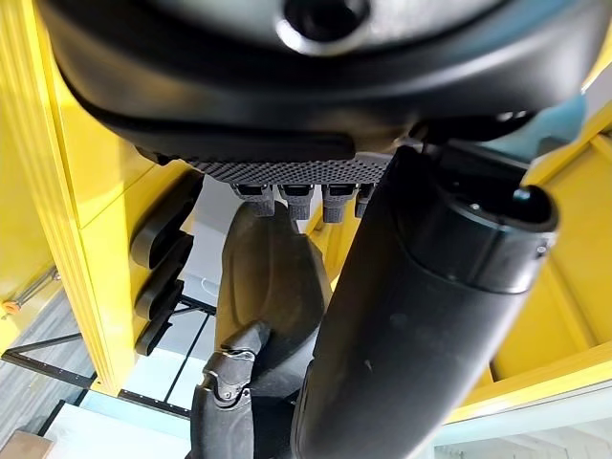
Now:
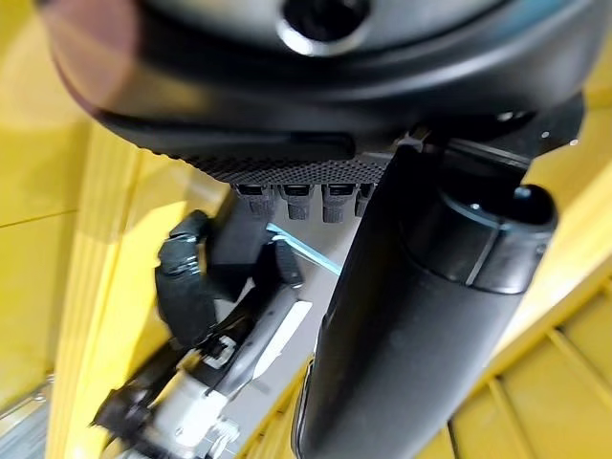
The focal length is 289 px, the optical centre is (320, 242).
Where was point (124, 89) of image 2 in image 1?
on the gripper
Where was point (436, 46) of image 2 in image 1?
on the gripper
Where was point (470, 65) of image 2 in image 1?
on the gripper
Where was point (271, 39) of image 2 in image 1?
on the gripper
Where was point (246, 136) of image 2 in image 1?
on the gripper
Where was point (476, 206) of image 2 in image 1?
on the gripper
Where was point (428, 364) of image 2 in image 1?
moved
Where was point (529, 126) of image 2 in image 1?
on the gripper
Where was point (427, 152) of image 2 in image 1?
on the gripper
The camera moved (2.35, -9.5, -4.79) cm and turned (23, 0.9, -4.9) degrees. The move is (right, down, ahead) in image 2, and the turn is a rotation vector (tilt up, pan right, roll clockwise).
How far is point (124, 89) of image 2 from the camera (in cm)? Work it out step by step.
In image 1: it moves with the camera, so can't triangulate
Estimated depth ≈ 5.2 cm
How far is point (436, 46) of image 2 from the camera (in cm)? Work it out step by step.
In image 1: it moves with the camera, so can't triangulate
Estimated depth ≈ 3.9 cm
